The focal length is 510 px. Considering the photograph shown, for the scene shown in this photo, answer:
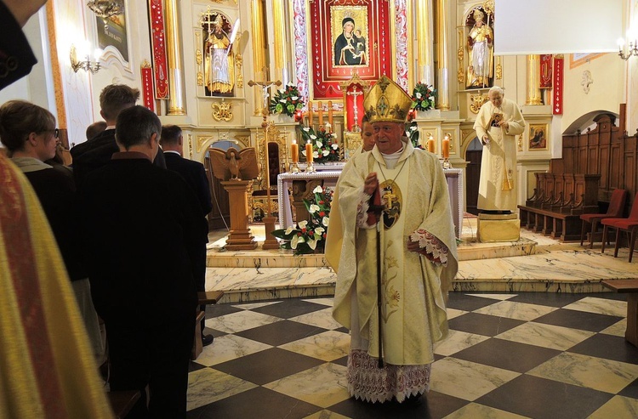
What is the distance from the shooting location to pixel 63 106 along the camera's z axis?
6.01 metres

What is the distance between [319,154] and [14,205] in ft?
29.2

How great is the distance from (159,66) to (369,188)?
888 cm

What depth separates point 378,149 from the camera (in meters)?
3.20

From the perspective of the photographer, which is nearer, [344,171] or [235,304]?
[344,171]

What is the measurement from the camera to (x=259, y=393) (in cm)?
329

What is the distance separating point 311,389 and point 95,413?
2723 millimetres

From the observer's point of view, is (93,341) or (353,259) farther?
(353,259)

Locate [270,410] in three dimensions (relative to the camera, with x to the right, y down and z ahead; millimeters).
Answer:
(-291, 1196, 3062)

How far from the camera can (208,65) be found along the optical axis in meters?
11.3

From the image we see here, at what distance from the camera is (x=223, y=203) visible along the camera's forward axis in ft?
37.6

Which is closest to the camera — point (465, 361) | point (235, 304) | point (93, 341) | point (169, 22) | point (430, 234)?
point (93, 341)

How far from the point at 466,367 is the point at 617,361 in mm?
1069

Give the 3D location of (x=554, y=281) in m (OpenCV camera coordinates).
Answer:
(2.59, 0.80, 5.67)

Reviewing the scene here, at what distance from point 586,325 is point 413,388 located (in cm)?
230

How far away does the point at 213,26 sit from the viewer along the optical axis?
36.8 ft

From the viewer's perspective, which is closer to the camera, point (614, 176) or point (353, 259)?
point (353, 259)

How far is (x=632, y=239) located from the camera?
6297mm

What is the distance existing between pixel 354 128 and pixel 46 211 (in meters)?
8.96

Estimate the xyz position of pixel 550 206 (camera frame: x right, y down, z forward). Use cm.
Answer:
(385, -6, 854)

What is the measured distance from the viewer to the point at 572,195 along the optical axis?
804cm

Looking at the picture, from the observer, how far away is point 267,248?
24.1ft

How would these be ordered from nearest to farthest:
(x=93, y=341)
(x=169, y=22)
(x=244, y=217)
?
(x=93, y=341), (x=244, y=217), (x=169, y=22)
